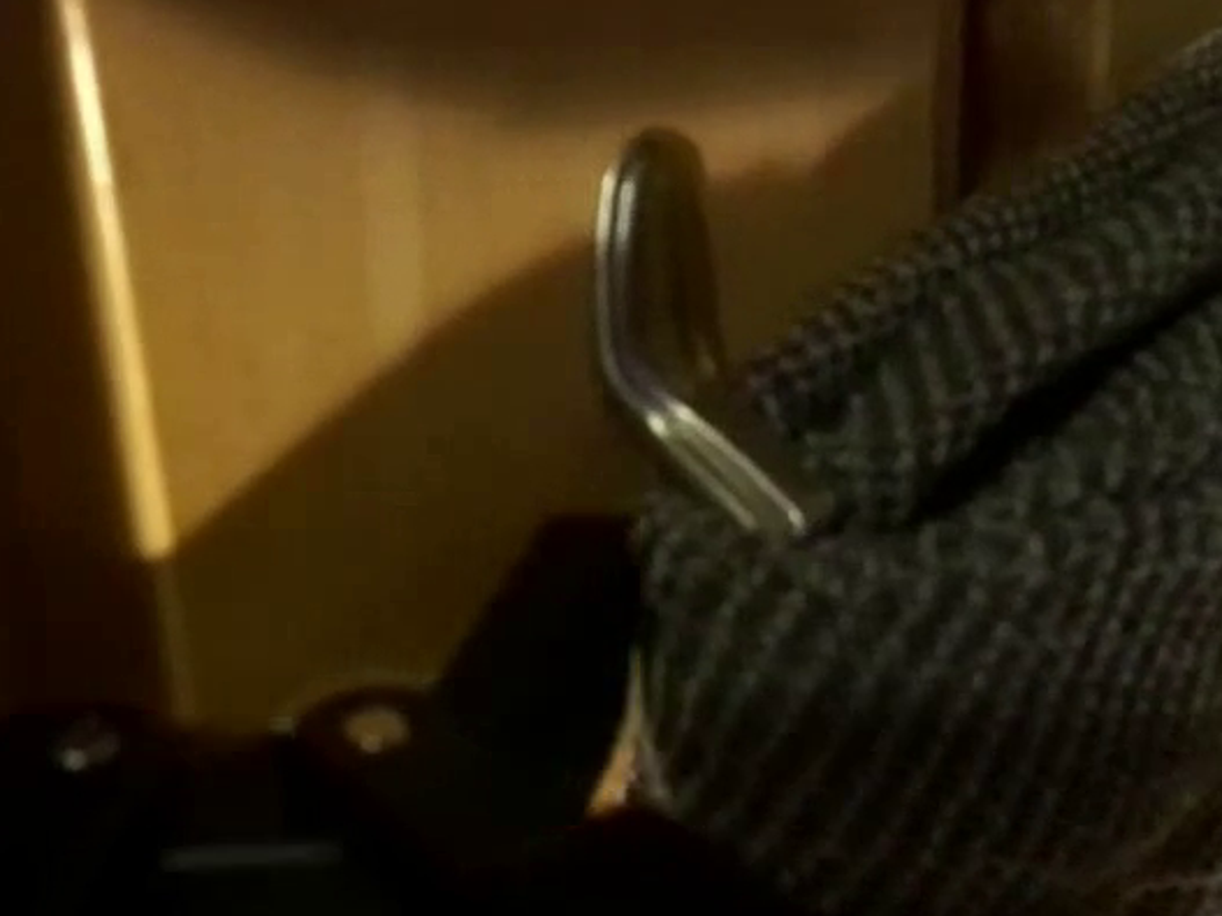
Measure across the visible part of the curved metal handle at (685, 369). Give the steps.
True size ≈ 3.5 cm
Endpoints: (615, 162), (739, 529)
Size in pixels = √((739 - 615)² + (529 - 162)²) = 387 px
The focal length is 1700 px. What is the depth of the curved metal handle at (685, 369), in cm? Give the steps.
Distance from the camera = focal length · true size / size in pixels = 1700 · 3.5 / 387 = 15.4 cm
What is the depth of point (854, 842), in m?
0.151
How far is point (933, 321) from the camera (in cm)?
17.5
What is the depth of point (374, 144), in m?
0.132
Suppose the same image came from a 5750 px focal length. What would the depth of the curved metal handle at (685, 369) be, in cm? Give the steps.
Distance from the camera = focal length · true size / size in pixels = 5750 · 3.5 / 387 = 52.0 cm
